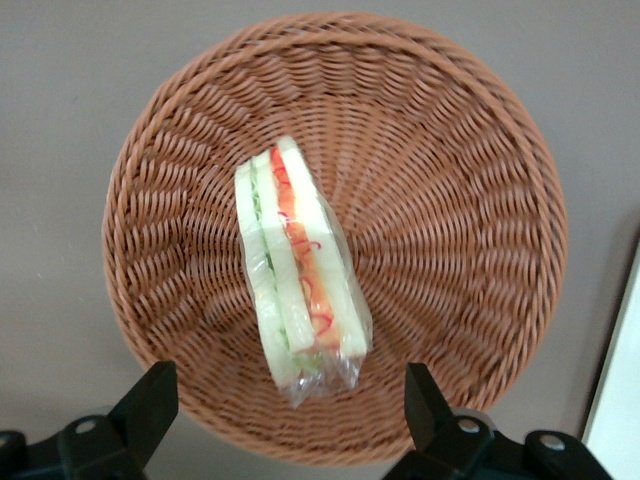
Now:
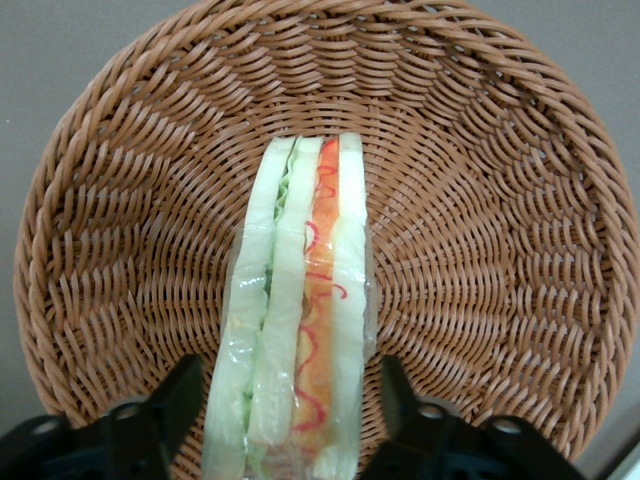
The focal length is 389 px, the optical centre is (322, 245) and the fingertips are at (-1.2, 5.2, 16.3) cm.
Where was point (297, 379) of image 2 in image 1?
[309, 309]
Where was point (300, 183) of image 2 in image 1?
[265, 188]
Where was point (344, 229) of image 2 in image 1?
[303, 205]
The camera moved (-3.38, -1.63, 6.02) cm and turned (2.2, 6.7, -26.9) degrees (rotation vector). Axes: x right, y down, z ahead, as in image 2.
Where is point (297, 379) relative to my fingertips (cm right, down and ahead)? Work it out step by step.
In image 1: (309, 309)
Lens distortion: small
Corrected for the turn = (309, 309) rotated by (-2.2, -6.7, 26.9) degrees = (233, 301)
Shift in y = 301 - 379 = -78 px
Pixels from centre = 301 - 245 = 56 px
Depth = (focal length · move down - pixels from centre · move ahead) / shift = (389 · (-1.63) - 56 · 6.02) / (-78) = (-634.07 - 337.12) / (-78) = -971.19 / (-78) = 12.5 cm
Right of the camera = (x - centre x) · depth / focal length = (297 - 322) · 12.5 / 389 = -0.8 cm
Down from the camera = (y - centre y) · depth / focal length = (379 - 245) · 12.5 / 389 = 4.3 cm
From the fingertips = (right, down, depth) - fingertips = (-0.8, 4.3, 12.5) - (-1.2, 5.2, 16.3) = (0.4, -0.9, -3.8) cm
Between the fingers? maybe
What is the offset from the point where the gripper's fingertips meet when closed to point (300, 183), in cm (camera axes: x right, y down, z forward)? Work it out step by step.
In image 1: (265, 188)
Lens distortion: small
Corrected for the turn = (265, 188) rotated by (-2.2, -6.7, 26.9) degrees = (249, 171)
Shift in x = 249 - 300 = -51 px
Pixels from centre = 249 - 322 = -73 px
Depth = (focal length · move right - pixels from centre · move ahead) / shift = (389 · (-3.38) - (-73) · 6.02) / (-51) = (-1314.82 - (-439.46)) / (-51) = -875.36 / (-51) = 17.2 cm
Right of the camera = (x - centre x) · depth / focal length = (300 - 322) · 17.2 / 389 = -1.0 cm
Down from the camera = (y - centre y) · depth / focal length = (183 - 245) · 17.2 / 389 = -2.7 cm
From the fingertips = (right, down, depth) - fingertips = (-1.0, -2.7, 17.2) - (-1.2, 5.2, 16.3) = (0.2, -7.9, 0.9) cm
Between the fingers? no
